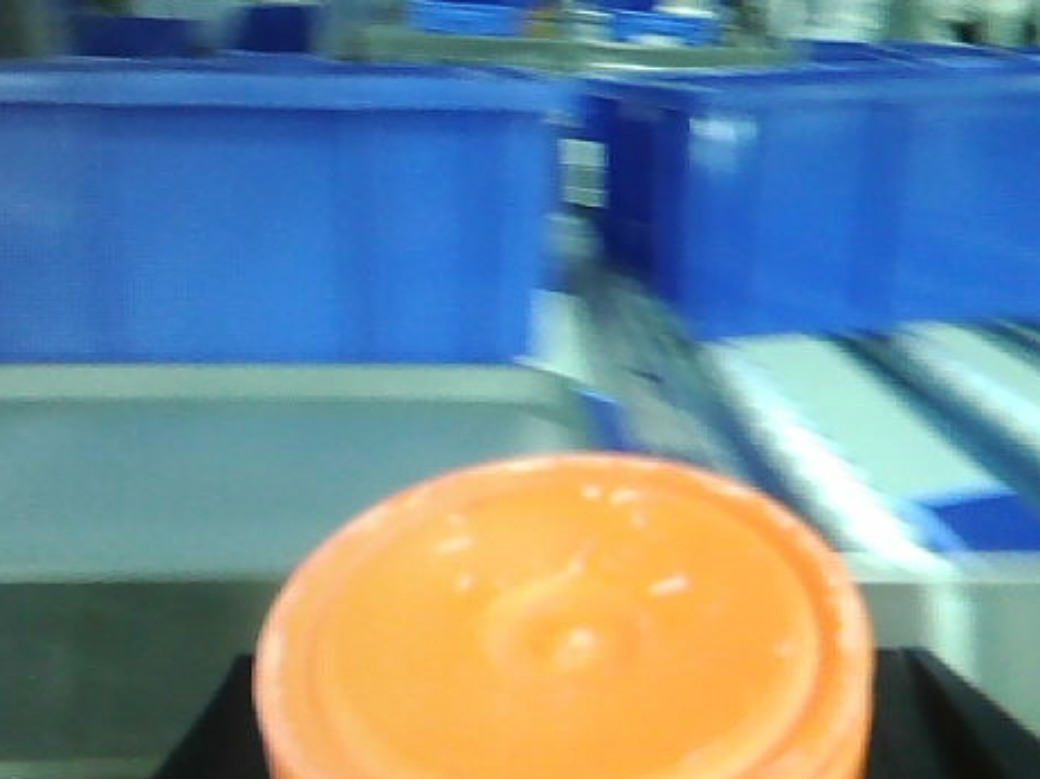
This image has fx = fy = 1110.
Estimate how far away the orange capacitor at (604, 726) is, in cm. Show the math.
Actual size: about 4.3 cm
Endpoints: (259, 726), (870, 726)
Apparent size = 870 - 259 = 611 px
Distance = focal length * actual size / apparent size = 1110 * 4.3 / 611 = 7.8 cm
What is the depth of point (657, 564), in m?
0.09
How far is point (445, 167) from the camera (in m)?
0.57
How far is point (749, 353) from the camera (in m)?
0.76
